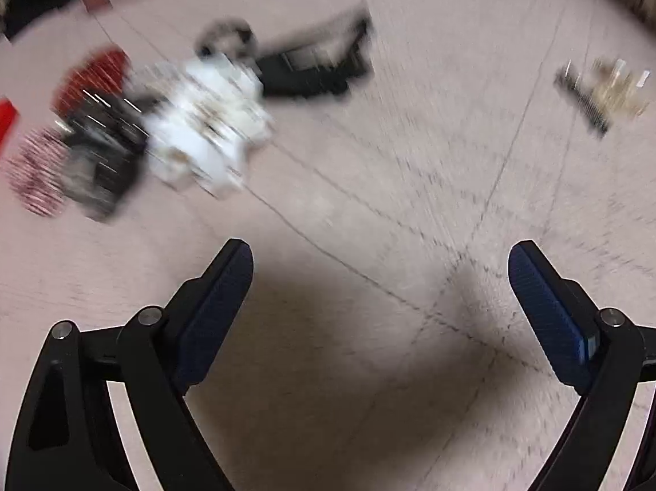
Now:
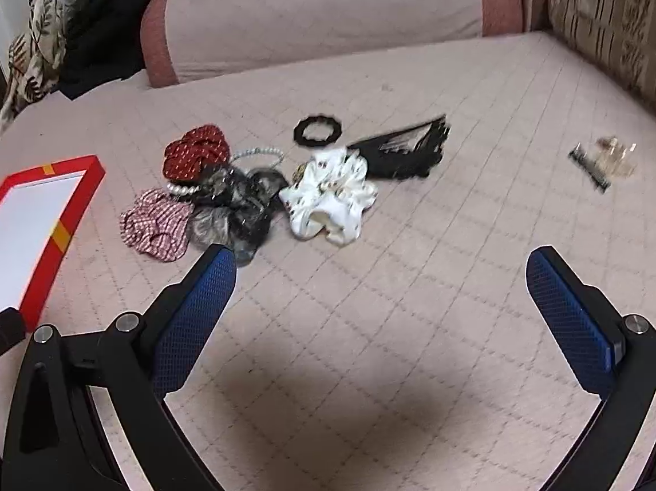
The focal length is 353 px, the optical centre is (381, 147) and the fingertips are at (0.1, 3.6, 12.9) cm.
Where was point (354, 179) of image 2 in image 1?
[236, 100]
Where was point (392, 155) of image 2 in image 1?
[299, 67]
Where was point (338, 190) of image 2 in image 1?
[212, 116]
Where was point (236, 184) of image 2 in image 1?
[95, 115]
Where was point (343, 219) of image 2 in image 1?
[203, 158]
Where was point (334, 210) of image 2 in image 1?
[190, 146]
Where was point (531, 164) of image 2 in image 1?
[500, 88]
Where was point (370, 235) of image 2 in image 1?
[259, 183]
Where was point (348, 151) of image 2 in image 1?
[236, 61]
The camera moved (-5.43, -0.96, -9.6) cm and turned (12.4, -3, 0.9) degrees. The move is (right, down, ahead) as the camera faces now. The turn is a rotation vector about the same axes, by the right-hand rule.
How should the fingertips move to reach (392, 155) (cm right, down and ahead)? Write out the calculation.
In image 1: (299, 67)
Lens distortion: small
With the camera's turn undone = (299, 67) rotated by (-12.4, 3, -0.9) degrees = (319, 146)
Parallax in x = 319 - 392 = -73 px
Pixels from centre = 319 - 381 = -62 px
Depth = (focal length · move right - pixels from centre · move ahead) / parallax = (353 · (-5.43) - (-62) · (-9.6)) / (-73) = (-1916.79 - 595.2) / (-73) = -2511.99 / (-73) = 34.4 cm
Right of the camera = (x - centre x) · depth / focal length = (392 - 381) · 34.4 / 353 = 1.1 cm
Down from the camera = (y - centre y) · depth / focal length = (155 - 147) · 34.4 / 353 = 0.8 cm
From the fingertips = (right, down, depth) - fingertips = (1.1, 0.8, 34.4) - (0.1, 3.6, 12.9) = (1.0, -2.8, 21.5) cm
Would the fingertips close on that exact spot? no
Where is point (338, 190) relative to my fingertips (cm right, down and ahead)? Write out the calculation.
In image 1: (212, 116)
Lens distortion: too large to triangulate
Depth ≈ 30.6 cm
Right of the camera = (x - centre x) · depth / focal length = (338 - 381) · 30.6 / 353 = -3.7 cm
Down from the camera = (y - centre y) · depth / focal length = (190 - 147) · 30.6 / 353 = 3.7 cm
From the fingertips = (right, down, depth) - fingertips = (-3.7, 3.7, 30.6) - (0.1, 3.6, 12.9) = (-3.8, 0.1, 17.7) cm
Would the fingertips close on that exact spot? no
